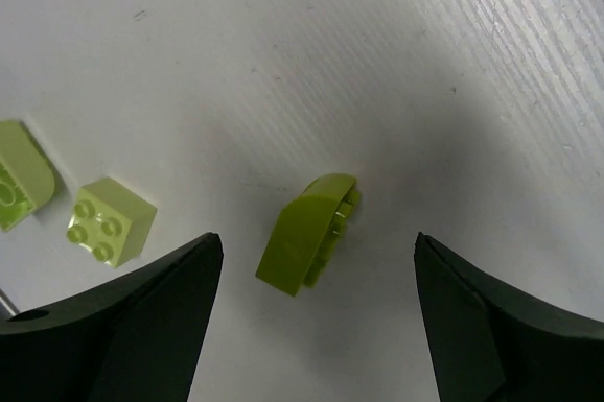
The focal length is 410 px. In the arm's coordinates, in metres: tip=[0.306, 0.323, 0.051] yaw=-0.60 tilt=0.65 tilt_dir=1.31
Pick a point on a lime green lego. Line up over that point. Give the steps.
Lime green lego: pixel (112, 218)
Spot straight below the gripper: (321, 238)
Offset right in the picture ≈ -0.106 m
Offset up in the picture ≈ -0.006 m, after correcting for the viewing angle (in raw pixels, the point is above the landing spot)
Picture right, in the arm's axes = (cos(yaw), sin(yaw)) = (cos(-0.60), sin(-0.60)) = (0.825, -0.565)
Picture up, in the arm's axes = (-sin(yaw), cos(yaw)) = (0.565, 0.825)
Move = offset right × picture right + offset up × picture up = -0.106 × (0.825, -0.565) + (-0.006) × (0.565, 0.825) = (-0.091, 0.055) m
Target = tip + move = (0.306, 0.323) + (-0.091, 0.055) = (0.215, 0.378) m
Length of the move = √((-0.091)² + 0.055²) = 0.106 m
Lined up to begin with (within 0.02 m)? 0.106 ≥ 0.02, so no
